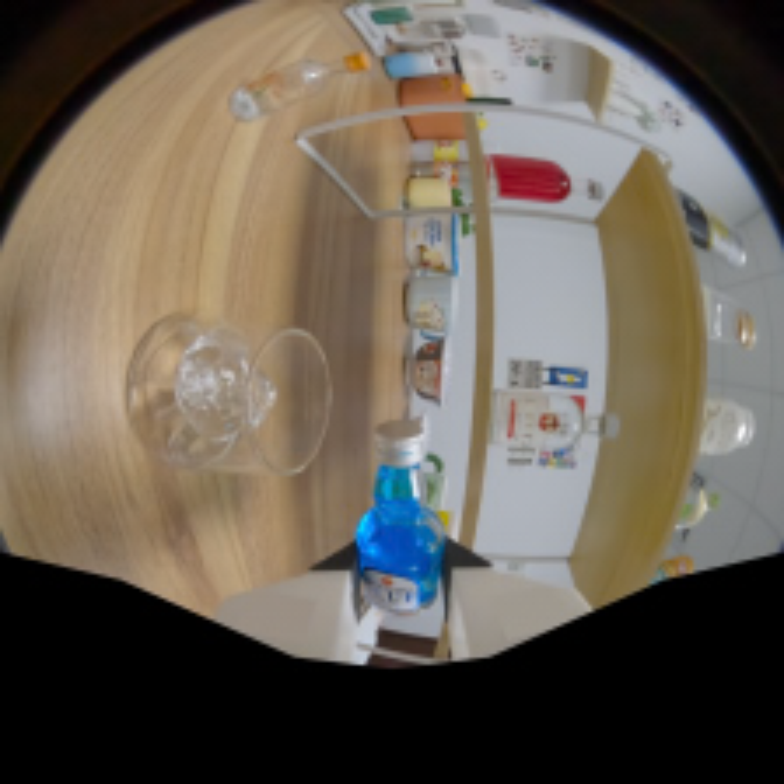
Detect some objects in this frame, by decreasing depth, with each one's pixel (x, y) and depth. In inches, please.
clear glass bottle: [523, 418], 7.1 in
red bottle: [509, 176], 6.5 in
wooden shelf: [484, 236], 6.3 in
clear glass cup: [201, 393], 3.9 in

